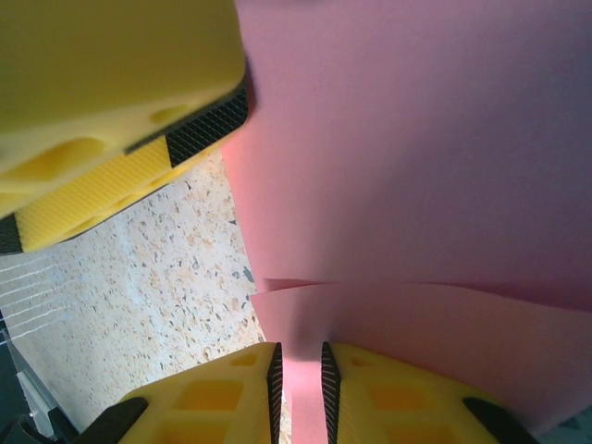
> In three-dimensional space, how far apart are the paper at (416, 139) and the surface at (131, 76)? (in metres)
0.046 m.
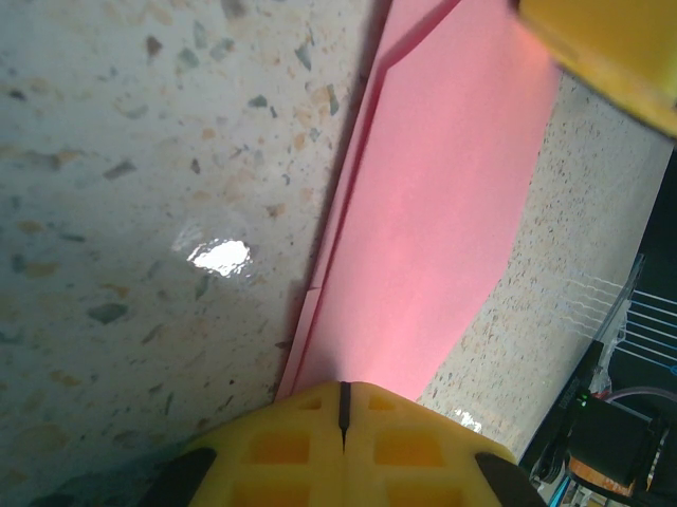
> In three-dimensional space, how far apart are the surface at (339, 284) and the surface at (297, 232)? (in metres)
0.017 m.
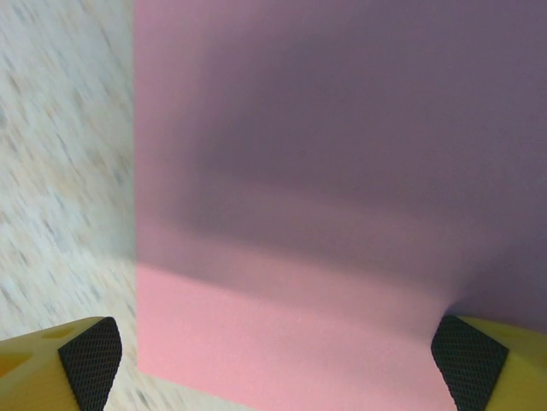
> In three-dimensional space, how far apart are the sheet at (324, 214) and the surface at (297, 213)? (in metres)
0.008 m.
